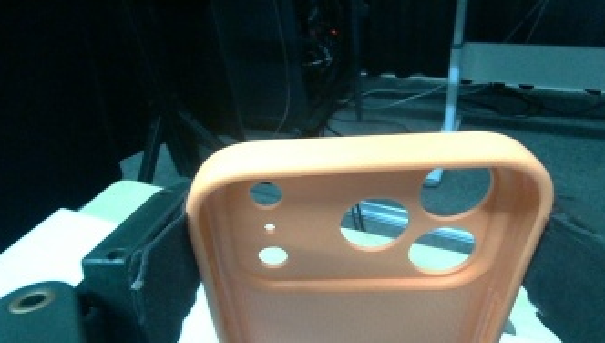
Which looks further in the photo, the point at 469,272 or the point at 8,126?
the point at 8,126

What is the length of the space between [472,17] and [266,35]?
0.849 meters

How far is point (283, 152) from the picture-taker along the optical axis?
0.077 meters

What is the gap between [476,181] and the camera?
55.67 inches

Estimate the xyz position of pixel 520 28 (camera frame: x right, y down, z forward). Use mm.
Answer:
(871, -572, 1556)

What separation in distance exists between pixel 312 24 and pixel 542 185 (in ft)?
6.113

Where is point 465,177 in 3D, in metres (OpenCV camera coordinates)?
(0.601, 0.024, 1.434)

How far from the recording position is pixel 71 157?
1269 millimetres

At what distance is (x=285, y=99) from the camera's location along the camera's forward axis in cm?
161.9

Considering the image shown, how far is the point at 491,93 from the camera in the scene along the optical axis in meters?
1.863

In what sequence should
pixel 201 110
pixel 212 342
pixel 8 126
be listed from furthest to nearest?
pixel 201 110 → pixel 8 126 → pixel 212 342

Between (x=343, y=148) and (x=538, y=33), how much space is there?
1.881 metres

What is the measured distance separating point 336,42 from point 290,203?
6.167 feet

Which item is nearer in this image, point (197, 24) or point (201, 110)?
point (197, 24)

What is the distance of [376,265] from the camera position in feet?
0.303

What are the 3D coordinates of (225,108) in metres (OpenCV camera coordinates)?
(-0.296, -0.241, 1.547)

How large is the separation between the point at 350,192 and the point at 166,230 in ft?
0.122

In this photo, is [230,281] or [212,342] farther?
[212,342]

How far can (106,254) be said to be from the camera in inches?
2.60

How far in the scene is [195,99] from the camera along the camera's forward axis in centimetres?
154.5

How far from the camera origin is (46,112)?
45.96 inches

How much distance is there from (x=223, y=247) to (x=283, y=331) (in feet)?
0.100

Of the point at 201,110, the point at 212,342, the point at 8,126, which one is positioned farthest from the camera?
the point at 201,110
